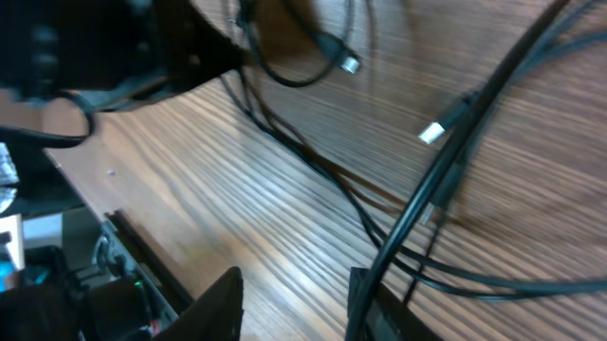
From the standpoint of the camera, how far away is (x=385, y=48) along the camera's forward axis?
0.174 metres

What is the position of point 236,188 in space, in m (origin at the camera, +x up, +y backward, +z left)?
(-0.017, -0.270, 0.056)

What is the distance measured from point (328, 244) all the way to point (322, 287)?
0.111 feet

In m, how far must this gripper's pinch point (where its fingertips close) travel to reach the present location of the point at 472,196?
0.109

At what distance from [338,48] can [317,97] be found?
33mm

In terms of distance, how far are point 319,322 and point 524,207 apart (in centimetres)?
15.8

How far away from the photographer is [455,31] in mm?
151

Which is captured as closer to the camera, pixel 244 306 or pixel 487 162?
pixel 487 162

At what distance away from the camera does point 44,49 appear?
0.410ft

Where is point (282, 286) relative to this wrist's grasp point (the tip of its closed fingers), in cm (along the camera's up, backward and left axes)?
(-6.0, -15.5, 1.5)

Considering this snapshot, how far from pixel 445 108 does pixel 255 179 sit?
0.152 metres

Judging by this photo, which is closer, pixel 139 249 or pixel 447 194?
pixel 447 194

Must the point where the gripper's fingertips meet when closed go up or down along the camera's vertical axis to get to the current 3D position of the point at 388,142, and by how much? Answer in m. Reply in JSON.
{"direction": "up", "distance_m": 0.051}

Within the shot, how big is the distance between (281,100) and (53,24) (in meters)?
0.134

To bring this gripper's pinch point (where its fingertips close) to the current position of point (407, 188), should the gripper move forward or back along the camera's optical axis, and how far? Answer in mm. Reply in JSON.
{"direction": "forward", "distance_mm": 81}

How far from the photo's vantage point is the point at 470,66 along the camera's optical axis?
149mm

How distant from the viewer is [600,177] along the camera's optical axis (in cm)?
12.5

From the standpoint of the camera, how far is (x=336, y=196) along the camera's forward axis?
207 millimetres

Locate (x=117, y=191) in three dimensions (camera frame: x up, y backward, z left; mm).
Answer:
(-32, -437, 262)

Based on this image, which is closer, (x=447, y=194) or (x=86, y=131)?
(x=447, y=194)

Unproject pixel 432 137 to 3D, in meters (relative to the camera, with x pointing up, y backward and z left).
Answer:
(0.017, -0.162, -0.070)

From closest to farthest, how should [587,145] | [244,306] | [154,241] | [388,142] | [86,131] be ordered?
[587,145] → [388,142] → [244,306] → [154,241] → [86,131]

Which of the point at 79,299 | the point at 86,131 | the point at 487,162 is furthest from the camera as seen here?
the point at 86,131

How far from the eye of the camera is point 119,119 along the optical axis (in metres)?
0.403

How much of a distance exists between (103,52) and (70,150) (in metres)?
0.514

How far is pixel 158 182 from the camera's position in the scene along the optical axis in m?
0.358

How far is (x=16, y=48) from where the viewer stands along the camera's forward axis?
120 mm
